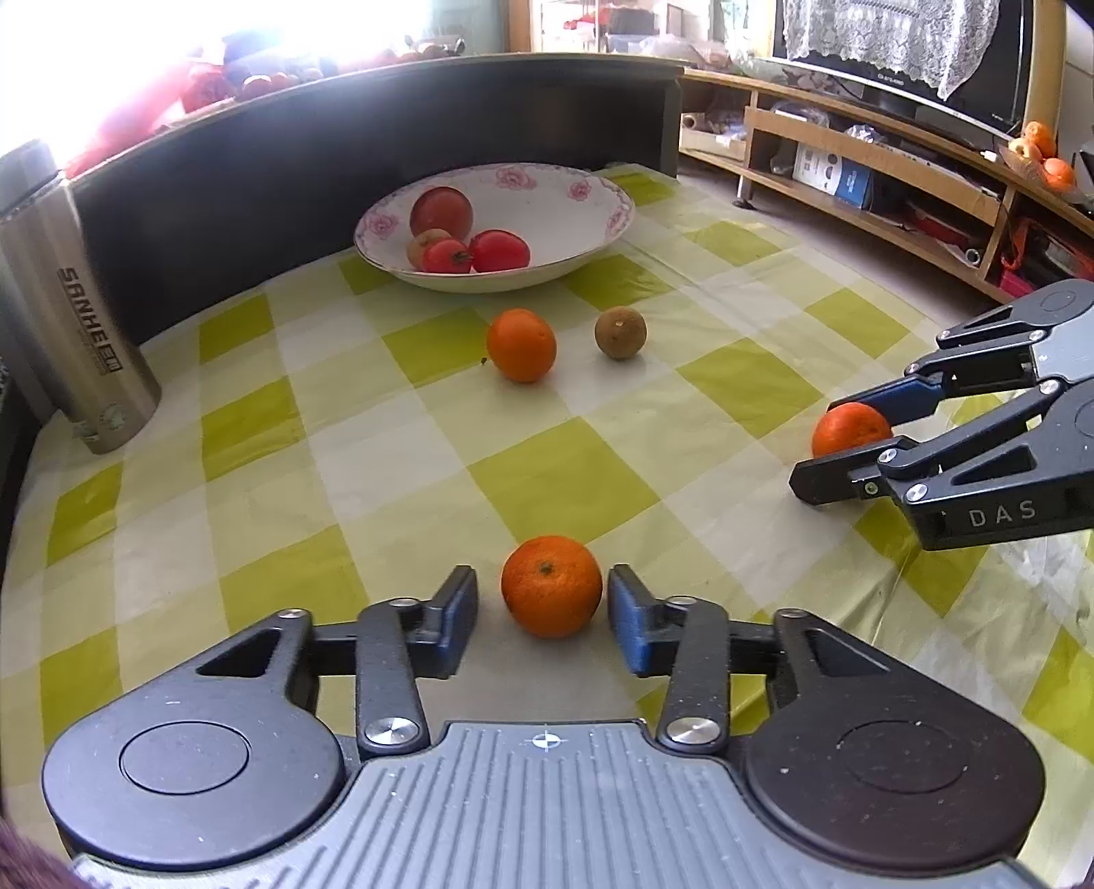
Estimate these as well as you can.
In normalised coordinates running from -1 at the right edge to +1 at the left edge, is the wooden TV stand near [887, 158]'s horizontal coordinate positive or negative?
negative

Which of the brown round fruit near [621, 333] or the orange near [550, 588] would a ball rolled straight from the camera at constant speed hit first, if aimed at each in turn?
the orange

